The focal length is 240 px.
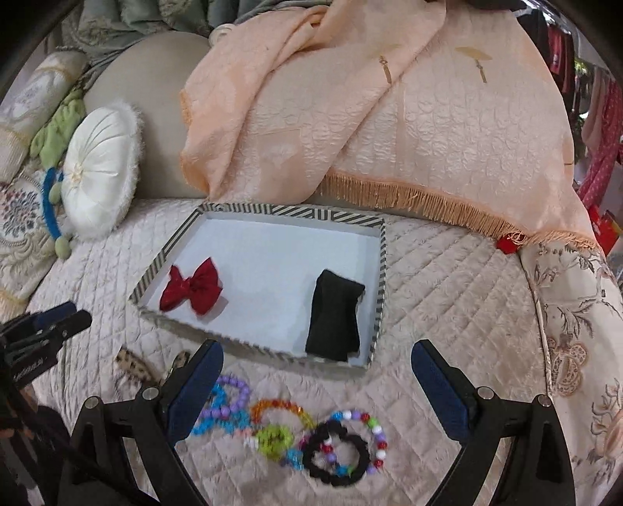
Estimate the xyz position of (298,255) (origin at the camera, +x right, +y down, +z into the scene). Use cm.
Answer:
(-2.1, -3.0, 35.0)

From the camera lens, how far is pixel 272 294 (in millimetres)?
307

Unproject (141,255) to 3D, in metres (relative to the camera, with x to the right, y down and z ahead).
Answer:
(-0.338, -0.042, 0.386)

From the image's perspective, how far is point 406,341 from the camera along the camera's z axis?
258 mm

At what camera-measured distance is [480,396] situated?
61mm

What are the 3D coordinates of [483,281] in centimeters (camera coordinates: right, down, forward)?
(26.8, 0.8, 30.8)

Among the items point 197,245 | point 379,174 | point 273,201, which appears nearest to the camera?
point 379,174

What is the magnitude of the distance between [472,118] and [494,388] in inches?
15.25

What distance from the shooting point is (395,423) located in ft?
0.650

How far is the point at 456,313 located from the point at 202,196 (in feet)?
1.894

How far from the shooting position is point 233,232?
0.392 m

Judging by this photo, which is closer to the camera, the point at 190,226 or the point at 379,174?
the point at 379,174

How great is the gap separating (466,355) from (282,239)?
1.019ft

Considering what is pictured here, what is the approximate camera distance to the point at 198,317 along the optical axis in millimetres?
289

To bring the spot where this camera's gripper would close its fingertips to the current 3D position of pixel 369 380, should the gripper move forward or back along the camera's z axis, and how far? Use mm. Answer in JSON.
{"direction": "forward", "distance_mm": 104}

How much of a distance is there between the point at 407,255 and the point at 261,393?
277 millimetres

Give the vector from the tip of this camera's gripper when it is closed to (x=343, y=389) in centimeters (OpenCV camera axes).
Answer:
(3.1, 8.1, 9.9)

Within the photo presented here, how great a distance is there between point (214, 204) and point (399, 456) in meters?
0.464

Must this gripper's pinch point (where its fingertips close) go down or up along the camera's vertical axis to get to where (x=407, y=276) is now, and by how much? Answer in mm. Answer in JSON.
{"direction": "up", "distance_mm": 36}

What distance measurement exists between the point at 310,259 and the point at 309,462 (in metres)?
0.258

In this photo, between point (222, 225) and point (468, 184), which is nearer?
point (468, 184)

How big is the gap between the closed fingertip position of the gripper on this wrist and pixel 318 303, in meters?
0.143

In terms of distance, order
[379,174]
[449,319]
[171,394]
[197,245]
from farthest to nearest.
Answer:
1. [197,245]
2. [379,174]
3. [449,319]
4. [171,394]

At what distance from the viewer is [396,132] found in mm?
299

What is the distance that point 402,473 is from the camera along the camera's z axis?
0.526 ft

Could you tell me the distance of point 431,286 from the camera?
30.6 centimetres

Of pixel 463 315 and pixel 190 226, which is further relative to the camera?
pixel 190 226
